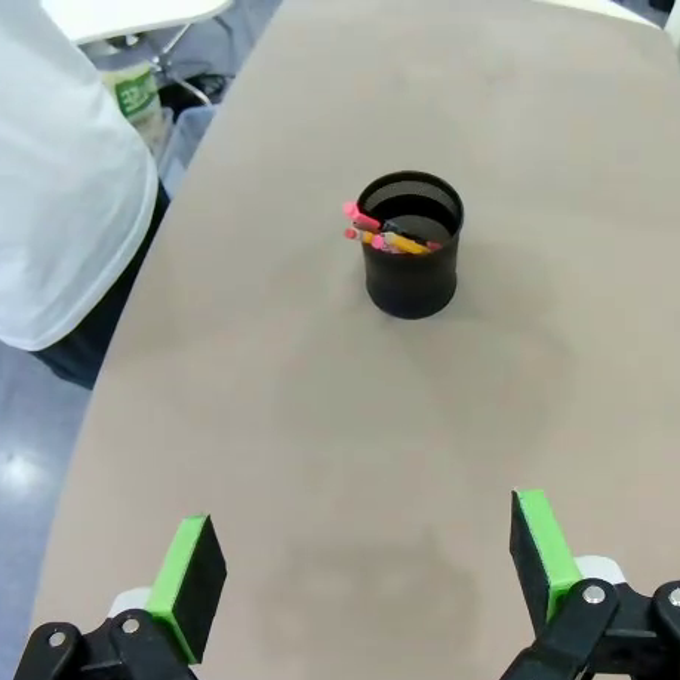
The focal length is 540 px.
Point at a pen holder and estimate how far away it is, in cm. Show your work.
Position in the image: (408, 285)
Endpoints: (410, 172), (410, 317)
Size in the image = 317 − 172 = 145 px
Physical size ≈ 12.4 cm
Depth = focal length × physical size ÷ size in the image = 540 × 12.4 ÷ 145 = 46.2 cm
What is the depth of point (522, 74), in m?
0.581
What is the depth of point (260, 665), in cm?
37.4
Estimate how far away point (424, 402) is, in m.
0.442
